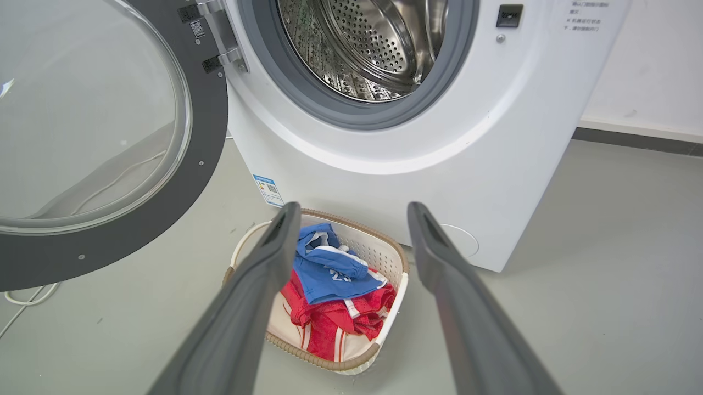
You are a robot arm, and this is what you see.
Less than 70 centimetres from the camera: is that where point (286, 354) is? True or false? True
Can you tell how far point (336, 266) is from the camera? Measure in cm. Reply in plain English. Around 49.0 centimetres.
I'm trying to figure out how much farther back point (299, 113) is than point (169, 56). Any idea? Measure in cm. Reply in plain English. Roughly 11.4 centimetres farther from the camera.
